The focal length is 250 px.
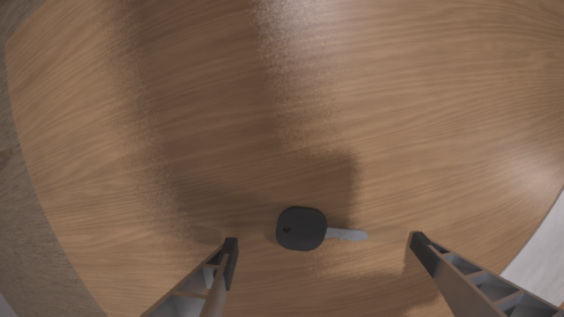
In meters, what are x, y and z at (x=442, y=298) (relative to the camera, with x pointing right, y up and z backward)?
(0.127, -0.111, -0.147)

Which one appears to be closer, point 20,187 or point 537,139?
point 537,139

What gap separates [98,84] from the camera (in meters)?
0.105

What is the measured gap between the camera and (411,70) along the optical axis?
0.342ft

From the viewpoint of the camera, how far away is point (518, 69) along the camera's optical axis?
100 millimetres

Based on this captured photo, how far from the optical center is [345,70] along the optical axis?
105mm

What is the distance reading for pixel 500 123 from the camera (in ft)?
0.360

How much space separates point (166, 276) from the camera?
13.8 cm

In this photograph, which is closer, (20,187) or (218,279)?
(218,279)

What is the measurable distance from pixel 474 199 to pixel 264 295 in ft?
0.477

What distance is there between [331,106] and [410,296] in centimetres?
14.4

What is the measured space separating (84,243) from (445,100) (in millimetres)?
246

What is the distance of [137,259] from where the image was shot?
13.5cm

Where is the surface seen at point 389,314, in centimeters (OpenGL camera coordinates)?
(8.0, -11.6, -14.9)

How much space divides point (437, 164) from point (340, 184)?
0.056 meters

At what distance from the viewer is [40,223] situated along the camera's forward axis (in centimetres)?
104.2

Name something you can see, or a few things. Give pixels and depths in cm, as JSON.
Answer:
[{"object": "key", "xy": [309, 229], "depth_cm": 12.4}]
